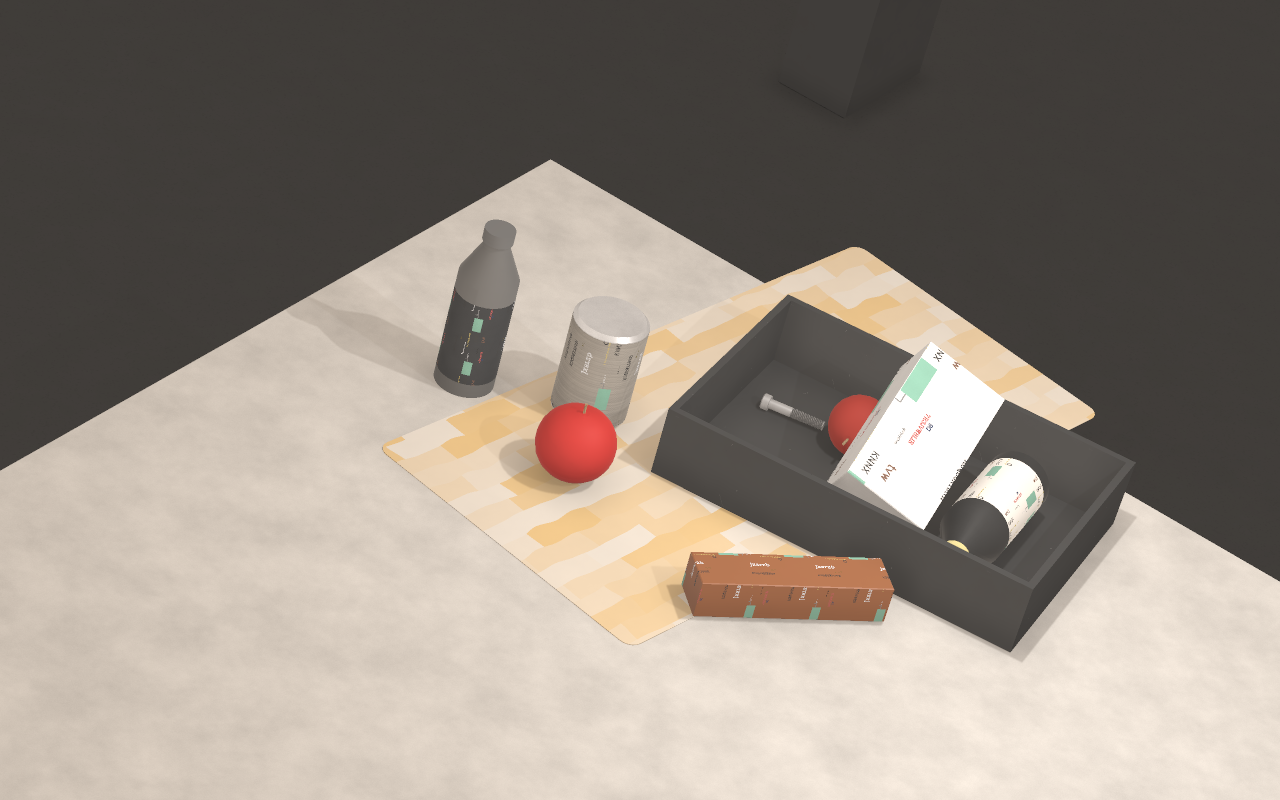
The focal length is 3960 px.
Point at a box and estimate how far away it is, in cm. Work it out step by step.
Location: (787, 587)
Opposite edges: (682, 583), (893, 589)
Span in the image = √((893 - 682)² + (589 - 583)²) = 211 px
True span ≈ 19.3 cm
Depth = focal length · true span / span in the image = 3960 · 19.3 / 211 = 362.2 cm
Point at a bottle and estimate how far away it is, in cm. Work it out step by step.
Location: (996, 505)
Opposite edges: (971, 484), (1021, 527)
Span in the image = √((1021 - 971)² + (527 - 484)²) = 66 px
True span ≈ 6.1 cm
Depth = focal length · true span / span in the image = 3960 · 6.1 / 66 = 366.0 cm
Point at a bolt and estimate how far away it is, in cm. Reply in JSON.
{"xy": [790, 412], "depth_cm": 382.7}
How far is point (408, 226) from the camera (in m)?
5.313
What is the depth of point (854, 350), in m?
3.864
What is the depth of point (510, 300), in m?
3.700
